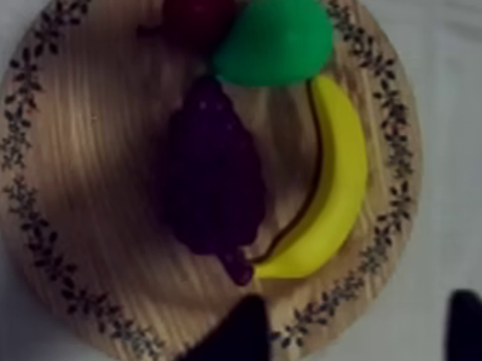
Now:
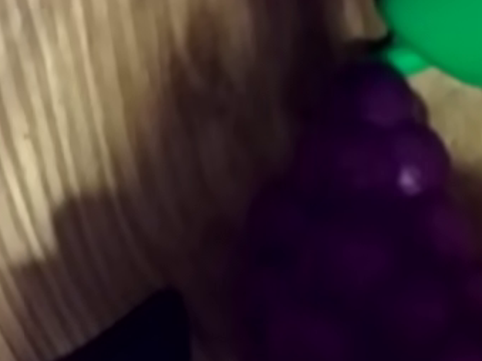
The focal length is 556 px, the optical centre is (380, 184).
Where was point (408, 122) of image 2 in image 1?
[221, 93]
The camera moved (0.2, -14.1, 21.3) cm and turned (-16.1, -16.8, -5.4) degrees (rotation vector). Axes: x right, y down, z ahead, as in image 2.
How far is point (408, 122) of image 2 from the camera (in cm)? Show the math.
In image 1: (221, 93)
Lens distortion: too large to triangulate
Depth ≈ 10.1 cm
